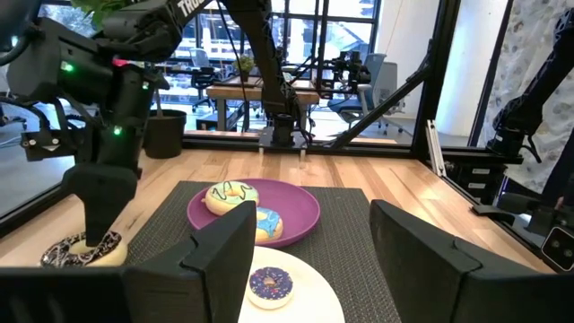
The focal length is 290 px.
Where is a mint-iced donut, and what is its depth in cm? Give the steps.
Position in the image: (228, 193)
Endpoints: (205, 204), (254, 188)
Apparent size = sqrt((254 - 205)^2 + (204 - 188)^2) = 52 px
Physical size: about 8.0 cm
Distance from the camera = focal length * physical size / apparent size = 290 * 8.0 / 52 = 44.6 cm
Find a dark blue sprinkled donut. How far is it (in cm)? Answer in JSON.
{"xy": [270, 279], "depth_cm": 30.8}
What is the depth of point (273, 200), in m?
0.503
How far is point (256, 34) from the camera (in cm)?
56.0
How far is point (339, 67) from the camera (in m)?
2.834
